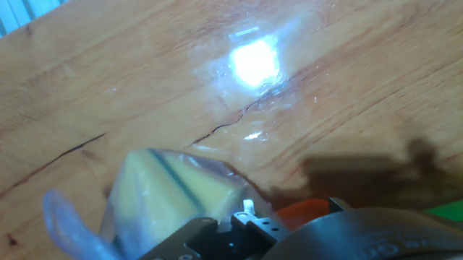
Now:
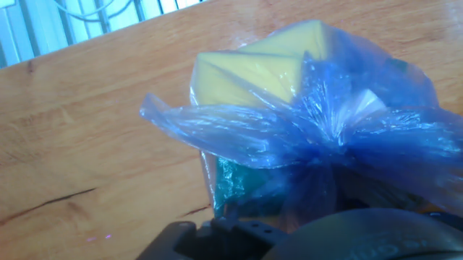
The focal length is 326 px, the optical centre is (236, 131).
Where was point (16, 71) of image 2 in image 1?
[16, 36]
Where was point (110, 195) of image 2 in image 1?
[119, 137]
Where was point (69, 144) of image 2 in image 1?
[75, 96]
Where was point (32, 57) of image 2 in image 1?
[29, 21]
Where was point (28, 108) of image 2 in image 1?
[32, 69]
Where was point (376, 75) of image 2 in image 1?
out of view
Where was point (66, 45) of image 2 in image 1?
[58, 4]
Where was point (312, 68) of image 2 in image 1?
out of view
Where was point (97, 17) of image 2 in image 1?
out of view
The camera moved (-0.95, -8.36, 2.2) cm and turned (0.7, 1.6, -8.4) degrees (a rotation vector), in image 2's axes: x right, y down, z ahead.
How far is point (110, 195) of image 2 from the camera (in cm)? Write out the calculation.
Same point in image 1: (119, 137)
Lens distortion: small
Without the rotation = (119, 137) rotated by (-0.7, -1.6, 8.4) degrees = (109, 123)
Parallax in y = 123 − 195 = -72 px
Pixels from centre = 123 − 131 = -8 px
Depth = (focal length × move down − pixels from centre × move ahead) ÷ parallax = (326 × (-8.36) − (-8) × 2.2) ÷ (-72) = (-2725.36 − (-17.6)) ÷ (-72) = -2707.76 ÷ (-72) = 37.6 cm
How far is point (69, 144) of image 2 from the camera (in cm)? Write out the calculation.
Same point in image 1: (75, 96)
Lens distortion: small
Without the rotation = (75, 96) rotated by (-0.7, -1.6, 8.4) degrees = (71, 75)
Parallax in y = 75 − 144 = -69 px
Pixels from centre = 75 − 131 = -56 px
Depth = (focal length × move down − pixels from centre × move ahead) ÷ parallax = (326 × (-8.36) − (-56) × 2.2) ÷ (-69) = (-2725.36 − (-123.2)) ÷ (-69) = -2602.16 ÷ (-69) = 37.7 cm
